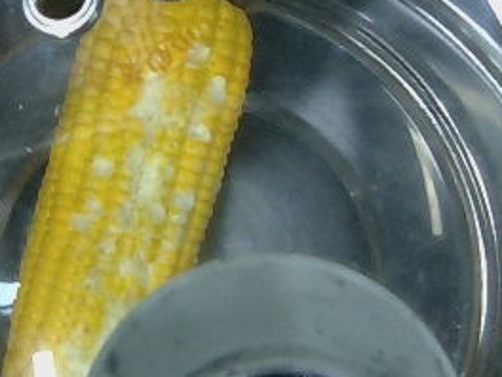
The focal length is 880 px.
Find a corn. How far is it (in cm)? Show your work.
Location: (130, 183)
Opposite edges: (38, 200), (202, 240)
Span in the image = √((202 − 38)² + (240 − 200)²) = 169 px
Actual span ≈ 4.8 cm
Depth = focal length × actual span ÷ span in the image = 880 × 4.8 ÷ 169 = 25.0 cm
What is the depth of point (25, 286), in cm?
24.8
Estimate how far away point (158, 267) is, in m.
0.24
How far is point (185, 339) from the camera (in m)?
0.15
